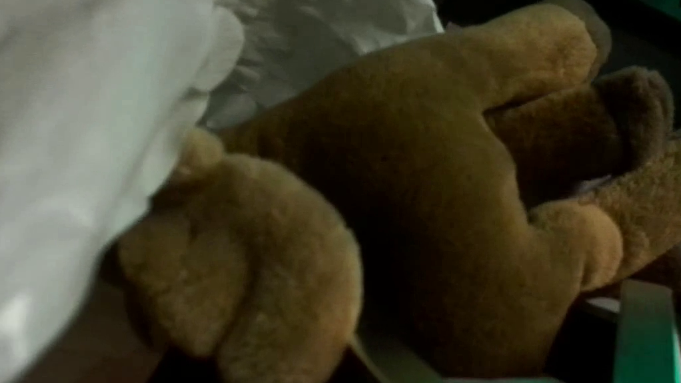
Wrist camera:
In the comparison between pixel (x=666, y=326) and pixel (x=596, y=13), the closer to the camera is pixel (x=666, y=326).
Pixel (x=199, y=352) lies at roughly 86 millimeters from the camera.
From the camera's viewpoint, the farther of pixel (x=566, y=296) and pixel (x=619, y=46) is pixel (x=619, y=46).
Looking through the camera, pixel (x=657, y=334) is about 102 millimeters away.
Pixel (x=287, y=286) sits 85 millimeters from the camera.
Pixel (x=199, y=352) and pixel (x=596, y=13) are 295 millimeters apart.
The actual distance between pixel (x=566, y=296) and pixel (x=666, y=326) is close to 25 millimeters.
